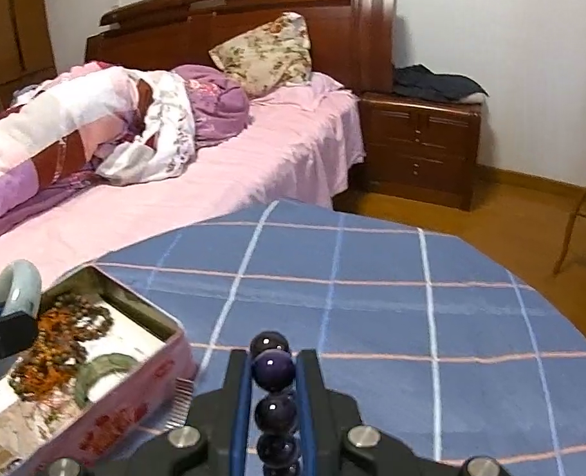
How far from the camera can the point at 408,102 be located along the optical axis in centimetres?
155.6

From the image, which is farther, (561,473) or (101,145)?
(101,145)

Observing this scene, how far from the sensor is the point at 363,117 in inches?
64.35

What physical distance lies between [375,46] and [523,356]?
162.2 cm

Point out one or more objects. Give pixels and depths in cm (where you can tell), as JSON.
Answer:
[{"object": "bangle", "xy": [20, 283]}, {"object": "tin", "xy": [100, 421], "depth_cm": 21.7}, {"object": "dark purple bead bracelet", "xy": [277, 415]}, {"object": "blue checked tablecloth", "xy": [409, 312], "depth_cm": 32.7}]

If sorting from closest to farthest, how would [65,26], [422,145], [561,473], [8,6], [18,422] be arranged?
[561,473] → [18,422] → [422,145] → [8,6] → [65,26]

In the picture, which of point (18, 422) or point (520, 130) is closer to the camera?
point (18, 422)

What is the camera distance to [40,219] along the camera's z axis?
86.2 centimetres

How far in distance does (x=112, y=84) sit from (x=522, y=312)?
1.114 metres

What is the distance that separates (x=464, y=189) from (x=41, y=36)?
3.219 meters

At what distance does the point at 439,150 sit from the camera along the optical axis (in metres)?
1.561

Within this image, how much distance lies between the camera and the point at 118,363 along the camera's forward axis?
0.285 m

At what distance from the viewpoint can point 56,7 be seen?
2344 mm

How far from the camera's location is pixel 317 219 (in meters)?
0.457

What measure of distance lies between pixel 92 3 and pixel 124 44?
2.058 feet

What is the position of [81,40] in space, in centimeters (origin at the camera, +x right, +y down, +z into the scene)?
(-157.8, -154.9, 243.6)

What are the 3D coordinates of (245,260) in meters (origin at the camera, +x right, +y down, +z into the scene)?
(-0.049, 0.023, 0.403)

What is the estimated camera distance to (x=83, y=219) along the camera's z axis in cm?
84.3
